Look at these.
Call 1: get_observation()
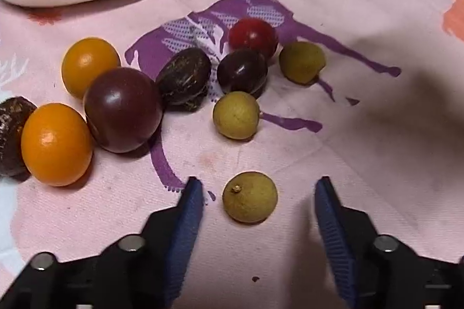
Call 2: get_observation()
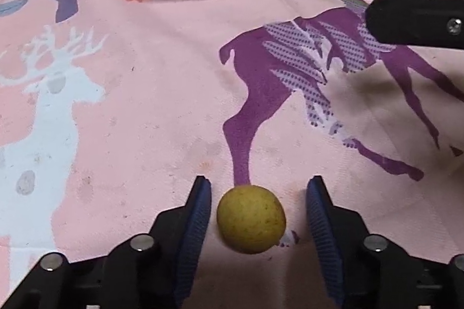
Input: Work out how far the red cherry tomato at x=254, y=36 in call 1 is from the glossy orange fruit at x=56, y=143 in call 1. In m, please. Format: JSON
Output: {"value_m": 0.126}
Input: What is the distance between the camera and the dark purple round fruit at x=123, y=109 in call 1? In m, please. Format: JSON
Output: {"value_m": 0.127}
